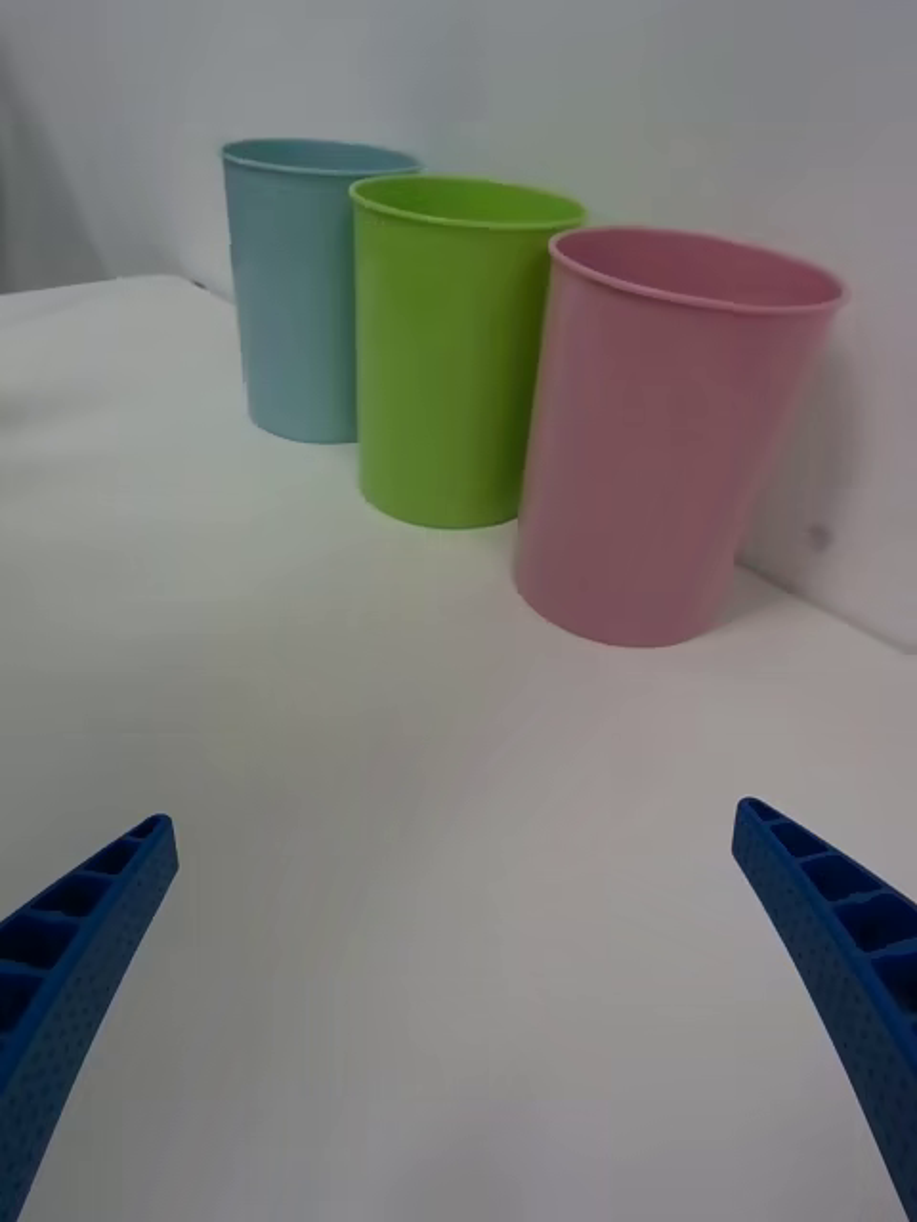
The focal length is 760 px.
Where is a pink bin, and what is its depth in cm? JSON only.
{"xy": [660, 396], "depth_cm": 39.0}
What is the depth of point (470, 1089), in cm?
27.9
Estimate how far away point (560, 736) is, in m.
0.426
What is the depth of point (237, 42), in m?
0.767
